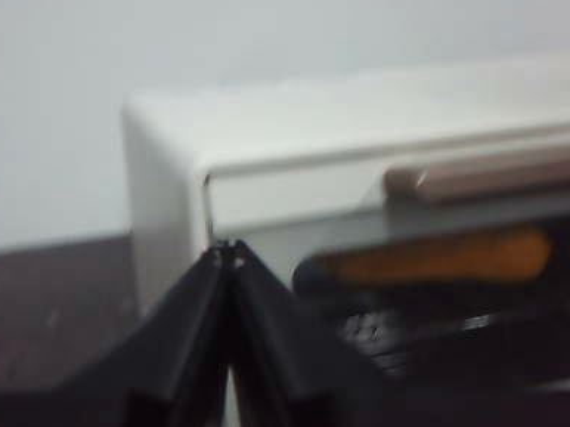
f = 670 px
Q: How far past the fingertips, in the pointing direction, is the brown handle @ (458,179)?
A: approximately 14.6 centimetres
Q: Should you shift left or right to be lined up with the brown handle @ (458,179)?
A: right
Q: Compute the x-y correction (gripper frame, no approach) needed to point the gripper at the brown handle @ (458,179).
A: right: 9.4 centimetres, down: 4.6 centimetres
